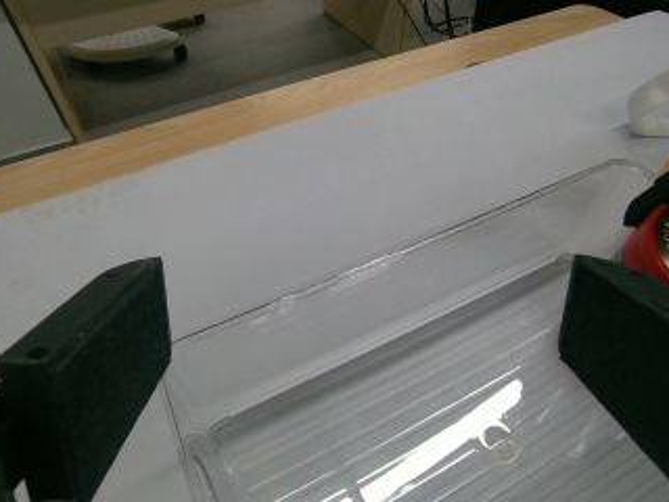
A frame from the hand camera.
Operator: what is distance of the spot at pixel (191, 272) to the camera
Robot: 29.4 centimetres
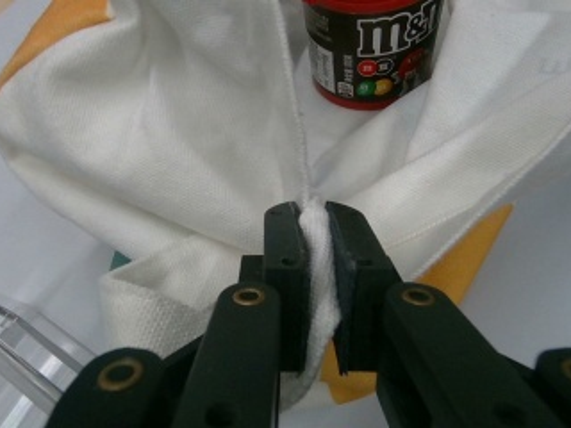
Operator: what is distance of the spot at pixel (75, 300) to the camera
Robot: 17.7 centimetres
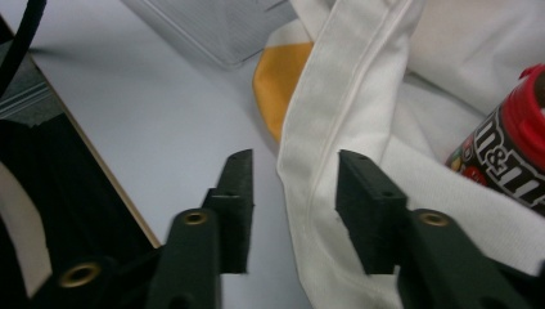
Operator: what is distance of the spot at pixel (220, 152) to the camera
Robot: 19.5 centimetres
